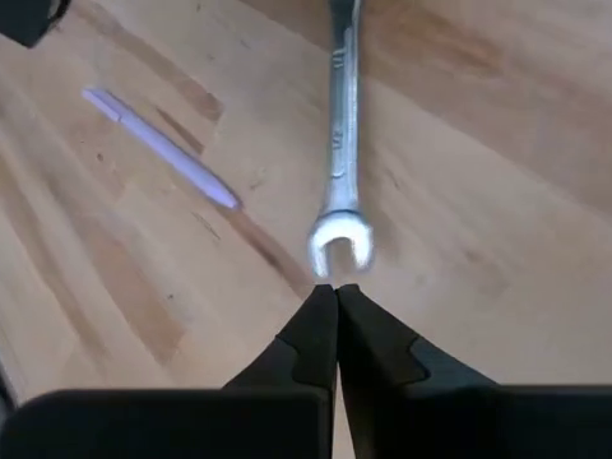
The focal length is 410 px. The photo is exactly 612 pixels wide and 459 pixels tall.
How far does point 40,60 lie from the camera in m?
0.293

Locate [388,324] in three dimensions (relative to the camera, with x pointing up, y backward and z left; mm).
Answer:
(-18, -79, -16)

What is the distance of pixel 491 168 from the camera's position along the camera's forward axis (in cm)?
13.6

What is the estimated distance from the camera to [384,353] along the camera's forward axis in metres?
0.068

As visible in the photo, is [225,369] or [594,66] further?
[225,369]

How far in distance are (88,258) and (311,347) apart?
231 mm

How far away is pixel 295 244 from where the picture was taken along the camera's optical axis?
175 mm

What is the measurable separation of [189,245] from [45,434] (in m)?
0.178

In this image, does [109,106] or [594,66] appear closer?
[594,66]

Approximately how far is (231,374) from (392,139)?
12.7 cm

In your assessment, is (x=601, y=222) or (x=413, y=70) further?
(x=413, y=70)

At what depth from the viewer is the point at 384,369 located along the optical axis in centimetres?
6.4

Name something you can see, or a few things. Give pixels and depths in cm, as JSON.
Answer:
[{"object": "pale lilac pen", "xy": [160, 145], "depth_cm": 22.1}]

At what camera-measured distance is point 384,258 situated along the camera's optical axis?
0.507 feet

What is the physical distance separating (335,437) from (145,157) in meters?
0.172

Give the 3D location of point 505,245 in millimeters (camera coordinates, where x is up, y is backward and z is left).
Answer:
(-5, -133, -64)

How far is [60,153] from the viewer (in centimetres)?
27.5

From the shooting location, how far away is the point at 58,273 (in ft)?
0.900
